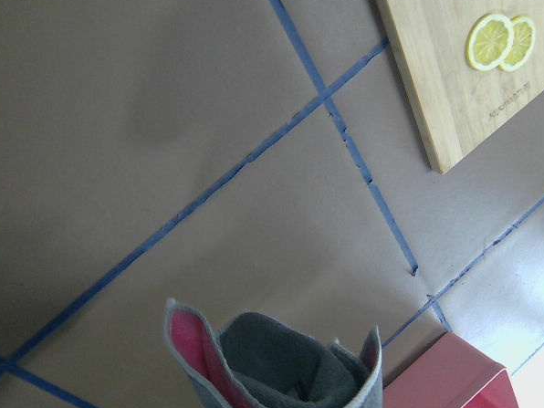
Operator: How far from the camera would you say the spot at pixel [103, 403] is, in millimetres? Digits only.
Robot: 455
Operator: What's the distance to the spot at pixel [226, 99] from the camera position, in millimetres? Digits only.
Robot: 380
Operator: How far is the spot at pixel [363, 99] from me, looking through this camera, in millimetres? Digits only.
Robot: 446
